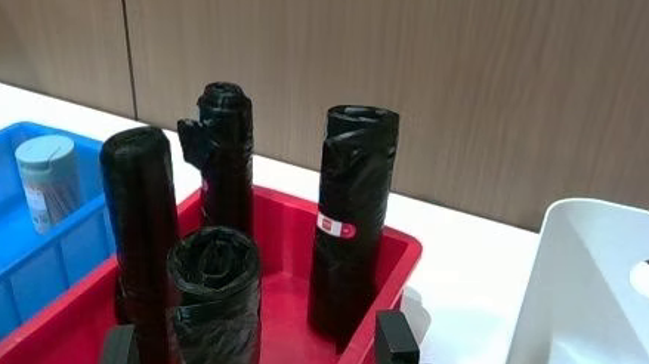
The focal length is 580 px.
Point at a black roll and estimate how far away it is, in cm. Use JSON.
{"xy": [213, 321], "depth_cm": 22.7}
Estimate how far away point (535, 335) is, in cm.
39.3
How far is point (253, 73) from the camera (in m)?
0.62
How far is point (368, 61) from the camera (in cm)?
54.5
